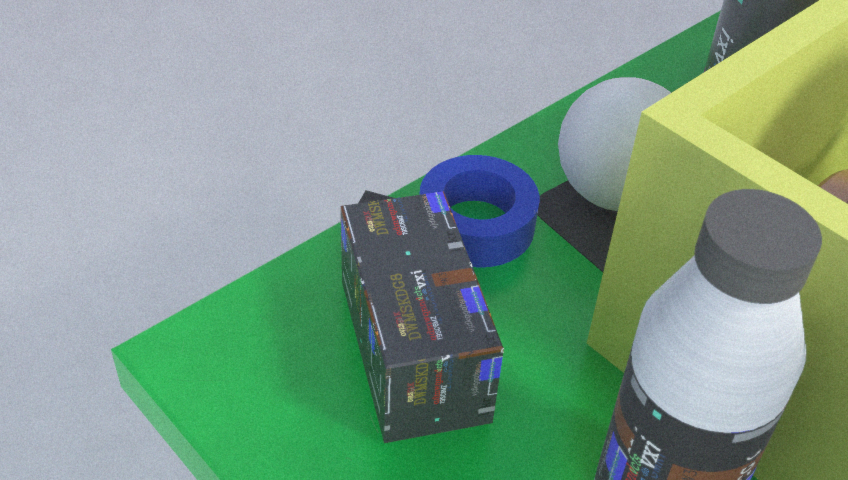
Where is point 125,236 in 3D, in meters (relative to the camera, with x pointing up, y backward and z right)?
(0.004, -1.299, -0.368)

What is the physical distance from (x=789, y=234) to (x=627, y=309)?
0.131 m

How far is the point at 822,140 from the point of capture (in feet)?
1.480

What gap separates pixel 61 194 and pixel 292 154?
0.987 ft

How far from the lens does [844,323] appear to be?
32.2cm

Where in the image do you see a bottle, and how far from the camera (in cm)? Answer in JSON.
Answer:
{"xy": [717, 347], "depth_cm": 28.4}

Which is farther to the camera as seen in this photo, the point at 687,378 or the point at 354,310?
the point at 354,310

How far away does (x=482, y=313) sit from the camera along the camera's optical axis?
0.379m

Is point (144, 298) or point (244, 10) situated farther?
point (244, 10)

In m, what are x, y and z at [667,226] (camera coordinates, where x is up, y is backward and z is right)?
(0.005, -0.362, 0.084)

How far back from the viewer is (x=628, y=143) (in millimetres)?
444

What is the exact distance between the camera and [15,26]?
5.253 ft

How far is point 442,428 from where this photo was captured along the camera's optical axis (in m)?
0.395

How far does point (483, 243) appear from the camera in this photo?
0.448 metres

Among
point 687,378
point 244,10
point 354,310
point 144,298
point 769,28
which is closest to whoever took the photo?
point 687,378

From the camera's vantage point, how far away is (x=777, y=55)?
1.217ft

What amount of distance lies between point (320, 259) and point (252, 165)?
38.02 inches

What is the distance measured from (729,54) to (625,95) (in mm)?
92
